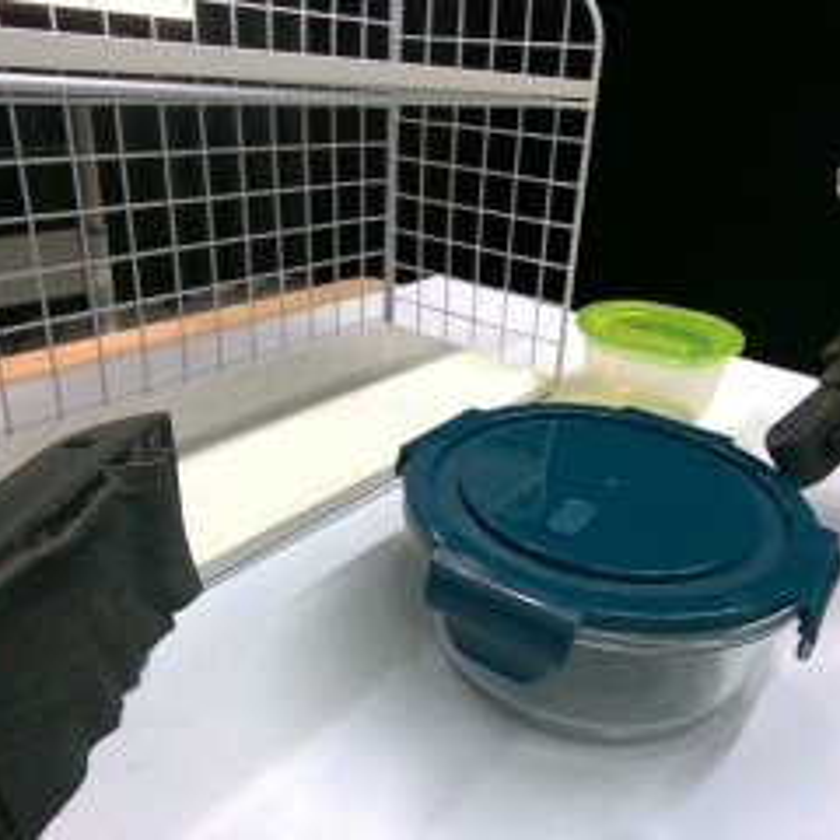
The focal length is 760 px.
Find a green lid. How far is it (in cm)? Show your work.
Position in the image: (649, 330)
Opposite edges: (578, 317), (739, 349)
Apparent size = √((739 - 578)² + (349 - 317)²) = 164 px
Actual size ≈ 10.0 cm
Distance = focal length · actual size / apparent size = 760 · 10.0 / 164 = 46.3 cm
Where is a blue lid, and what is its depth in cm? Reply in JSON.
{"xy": [603, 523], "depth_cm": 26.0}
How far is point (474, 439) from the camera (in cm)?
31.2
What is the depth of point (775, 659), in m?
0.298
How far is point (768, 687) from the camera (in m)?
0.285
